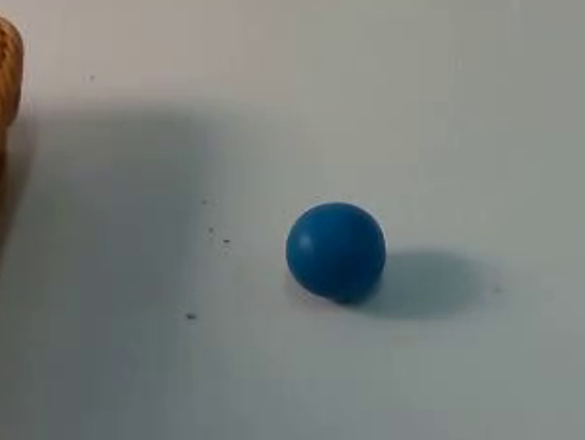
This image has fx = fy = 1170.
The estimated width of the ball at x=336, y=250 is 43 millimetres.
